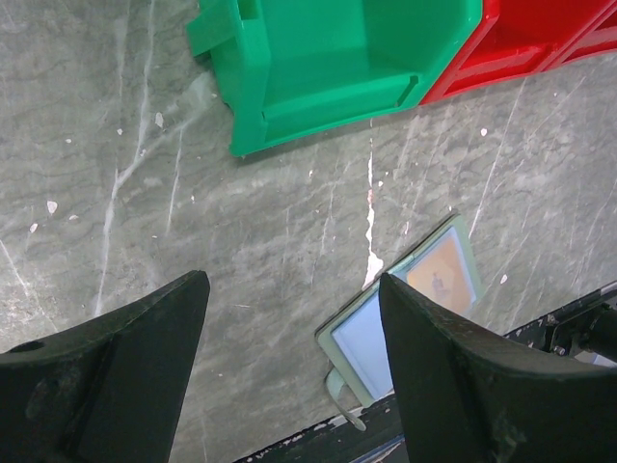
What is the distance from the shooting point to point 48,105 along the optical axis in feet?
0.56

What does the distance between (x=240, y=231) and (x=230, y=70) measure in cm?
9.7

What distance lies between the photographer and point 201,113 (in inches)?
8.00

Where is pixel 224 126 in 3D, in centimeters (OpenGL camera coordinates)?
(-4.7, 6.0, -21.1)

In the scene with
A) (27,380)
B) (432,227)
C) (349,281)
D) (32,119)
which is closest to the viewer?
(27,380)

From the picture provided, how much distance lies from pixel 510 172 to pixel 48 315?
367mm

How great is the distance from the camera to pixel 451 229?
12.44 inches

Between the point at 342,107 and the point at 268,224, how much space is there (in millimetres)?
86

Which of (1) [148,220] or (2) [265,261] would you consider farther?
(2) [265,261]

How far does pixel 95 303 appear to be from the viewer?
20.4cm

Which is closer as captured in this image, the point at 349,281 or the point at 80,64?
the point at 80,64

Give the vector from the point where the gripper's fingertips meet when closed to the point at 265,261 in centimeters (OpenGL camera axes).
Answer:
(-2.9, 0.1, -9.8)

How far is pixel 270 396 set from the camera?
0.923 ft

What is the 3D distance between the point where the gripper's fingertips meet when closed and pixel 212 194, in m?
0.10

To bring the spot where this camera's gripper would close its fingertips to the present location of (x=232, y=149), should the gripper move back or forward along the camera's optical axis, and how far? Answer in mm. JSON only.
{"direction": "forward", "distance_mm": 35}

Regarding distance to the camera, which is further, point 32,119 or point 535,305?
point 535,305

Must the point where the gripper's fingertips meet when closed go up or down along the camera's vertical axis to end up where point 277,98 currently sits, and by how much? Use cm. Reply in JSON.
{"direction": "up", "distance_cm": 8.3}

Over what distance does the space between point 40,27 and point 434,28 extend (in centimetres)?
18.2

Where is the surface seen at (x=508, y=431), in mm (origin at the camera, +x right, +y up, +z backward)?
(32, -31, -59)

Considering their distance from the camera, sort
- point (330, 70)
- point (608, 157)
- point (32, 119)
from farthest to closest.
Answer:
point (608, 157), point (330, 70), point (32, 119)

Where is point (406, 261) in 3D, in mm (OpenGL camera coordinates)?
(80, -22, -304)

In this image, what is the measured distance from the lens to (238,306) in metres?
0.25

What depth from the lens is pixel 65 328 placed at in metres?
0.20

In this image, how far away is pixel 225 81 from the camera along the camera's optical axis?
7.38 inches

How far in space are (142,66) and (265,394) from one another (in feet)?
0.75

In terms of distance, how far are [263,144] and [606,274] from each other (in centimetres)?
53.6

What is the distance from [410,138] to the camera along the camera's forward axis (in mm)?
276
